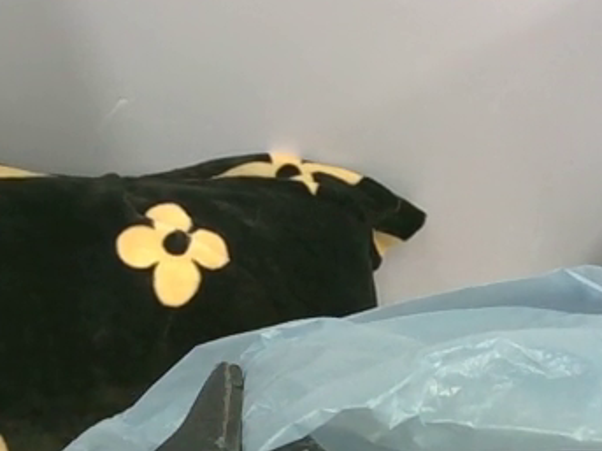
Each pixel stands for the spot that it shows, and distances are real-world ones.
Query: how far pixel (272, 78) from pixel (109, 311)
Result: approx. 32.7 cm
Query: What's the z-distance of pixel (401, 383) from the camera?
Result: approx. 12.1 cm
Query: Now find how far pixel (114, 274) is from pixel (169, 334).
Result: approx. 6.7 cm
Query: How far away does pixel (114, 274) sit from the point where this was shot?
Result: approx. 61.9 cm
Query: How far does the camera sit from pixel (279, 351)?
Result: approx. 13.5 cm
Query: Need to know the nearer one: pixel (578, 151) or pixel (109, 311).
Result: pixel (109, 311)
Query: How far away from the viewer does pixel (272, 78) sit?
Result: approx. 81.0 cm
